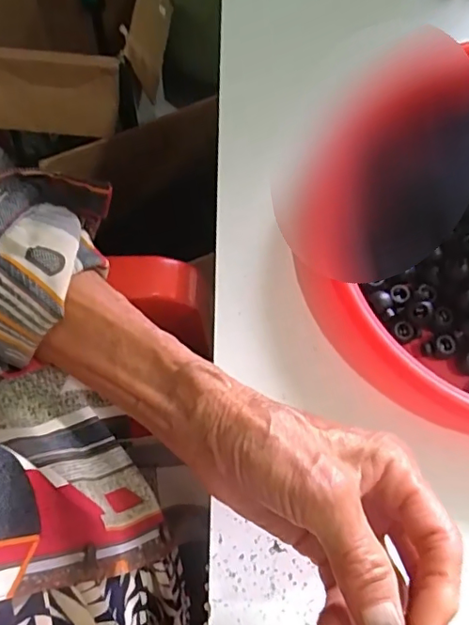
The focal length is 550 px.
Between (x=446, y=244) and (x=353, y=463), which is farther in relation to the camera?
(x=446, y=244)

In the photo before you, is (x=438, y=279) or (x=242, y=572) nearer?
(x=242, y=572)

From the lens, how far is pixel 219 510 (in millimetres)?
302

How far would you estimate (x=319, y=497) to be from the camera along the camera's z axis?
20.7 cm

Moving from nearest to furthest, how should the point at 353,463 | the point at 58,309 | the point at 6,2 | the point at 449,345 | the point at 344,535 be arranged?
the point at 344,535 < the point at 353,463 < the point at 58,309 < the point at 449,345 < the point at 6,2

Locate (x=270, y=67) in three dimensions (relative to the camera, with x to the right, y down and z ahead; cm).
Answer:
(2.7, -18.9, 44.9)

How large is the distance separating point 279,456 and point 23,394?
20.4cm

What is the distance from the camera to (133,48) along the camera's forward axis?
0.69 metres

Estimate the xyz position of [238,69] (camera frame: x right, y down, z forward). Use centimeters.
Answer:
(0.2, -18.4, 43.8)

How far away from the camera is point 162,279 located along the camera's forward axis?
1.191ft

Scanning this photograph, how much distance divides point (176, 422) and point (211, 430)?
0.02 meters

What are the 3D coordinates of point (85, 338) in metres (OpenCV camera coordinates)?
(-0.074, 0.013, 0.269)

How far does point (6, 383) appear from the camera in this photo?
34.5 cm

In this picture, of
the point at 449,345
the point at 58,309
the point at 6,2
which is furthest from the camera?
the point at 6,2

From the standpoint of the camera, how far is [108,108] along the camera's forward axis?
28.62 inches

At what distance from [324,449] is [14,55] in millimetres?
644

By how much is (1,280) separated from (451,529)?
0.23 metres

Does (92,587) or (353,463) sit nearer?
(353,463)

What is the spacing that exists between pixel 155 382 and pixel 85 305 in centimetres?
5.5

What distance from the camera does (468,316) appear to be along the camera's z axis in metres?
0.33

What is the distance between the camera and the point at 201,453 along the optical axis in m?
0.25

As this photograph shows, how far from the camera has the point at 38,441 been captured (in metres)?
0.33

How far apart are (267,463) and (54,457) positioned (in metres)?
0.16
